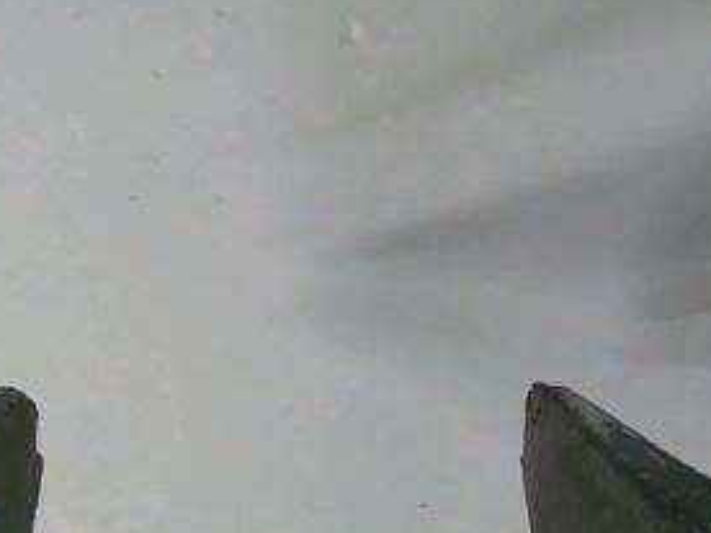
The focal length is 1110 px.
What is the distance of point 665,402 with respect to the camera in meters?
0.16

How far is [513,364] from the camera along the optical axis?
162 millimetres

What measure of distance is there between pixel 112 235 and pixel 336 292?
36 millimetres

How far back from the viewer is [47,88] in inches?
6.50

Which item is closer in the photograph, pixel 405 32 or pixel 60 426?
pixel 405 32

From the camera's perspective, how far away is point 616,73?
0.15 metres

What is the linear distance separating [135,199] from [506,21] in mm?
61

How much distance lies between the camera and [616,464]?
112 millimetres

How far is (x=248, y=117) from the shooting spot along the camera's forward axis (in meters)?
0.16

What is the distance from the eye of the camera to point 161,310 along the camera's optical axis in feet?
0.56

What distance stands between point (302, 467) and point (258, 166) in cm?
4.9

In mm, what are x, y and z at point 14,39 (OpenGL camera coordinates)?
(-52, 34, -164)

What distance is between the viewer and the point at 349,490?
0.17 meters

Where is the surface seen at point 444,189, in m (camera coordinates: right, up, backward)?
(0.012, 0.011, -0.156)

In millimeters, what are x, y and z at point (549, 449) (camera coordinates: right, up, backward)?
(23, -22, -135)

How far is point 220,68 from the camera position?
0.517 ft

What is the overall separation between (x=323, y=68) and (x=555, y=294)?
0.148 feet

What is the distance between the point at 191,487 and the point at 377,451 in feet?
0.11
